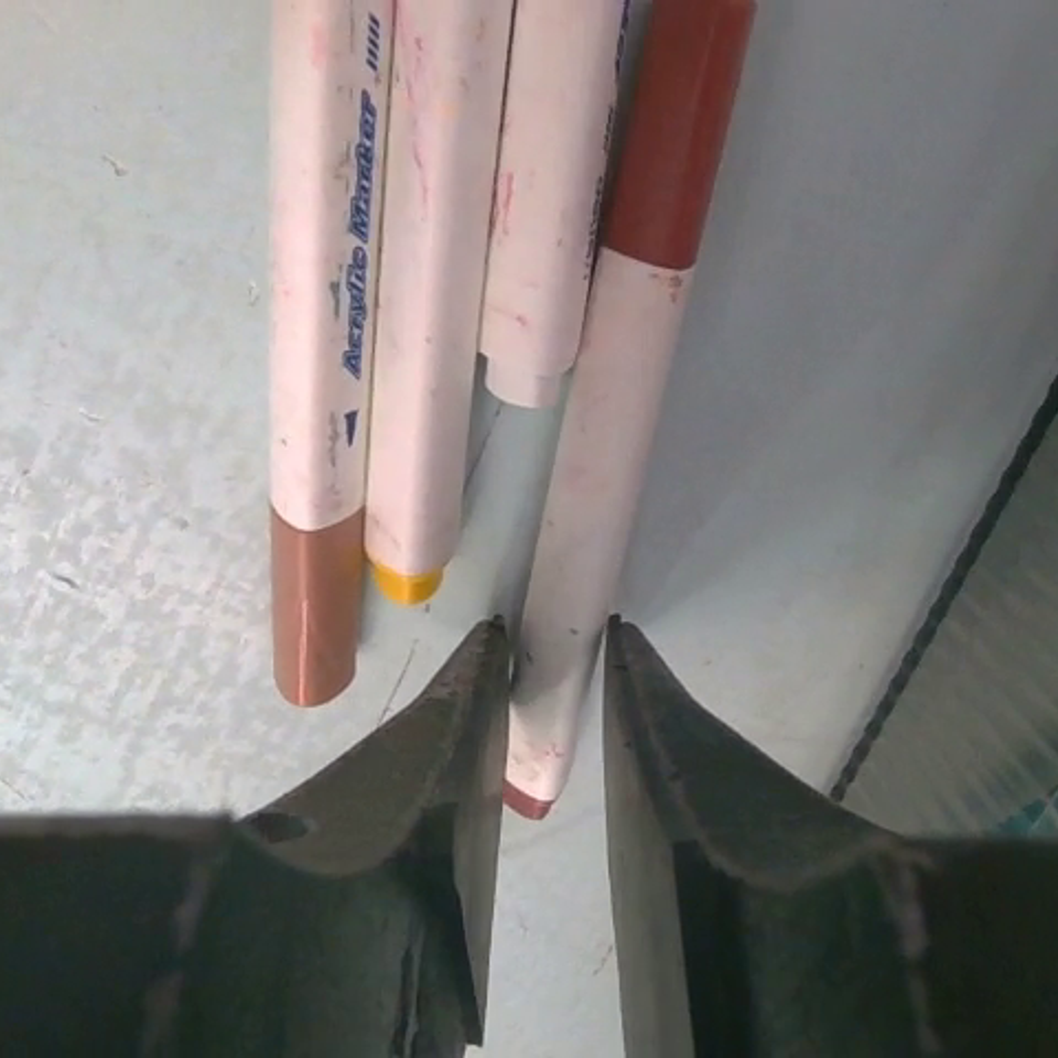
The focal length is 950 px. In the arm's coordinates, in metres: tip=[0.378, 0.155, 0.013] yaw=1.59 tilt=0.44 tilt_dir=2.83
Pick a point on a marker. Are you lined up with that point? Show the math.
Marker: at (695, 104)
Where the gripper would land: (553, 637)
Offset right in the picture: about 0.014 m
Offset up in the picture: about 0.077 m
Picture right, in the arm's axes = (cos(yaw), sin(yaw)) = (cos(1.59), sin(1.59)) = (-0.019, 1.000)
Picture up, in the arm's axes = (-sin(yaw), cos(yaw)) = (-1.000, -0.019)
Move = offset right * picture right + offset up * picture up = 0.014 * (-0.019, 1.000) + 0.077 * (-1.000, -0.019) = (-0.077, 0.013) m
Goal = tip + move = (0.378, 0.155) + (-0.077, 0.013) = (0.301, 0.168) m
Distance to move = sqrt((-0.077)^2 + 0.013^2) = 0.078 m
Lined up (within 0.02 m)? 0.078 >= 0.02, so no
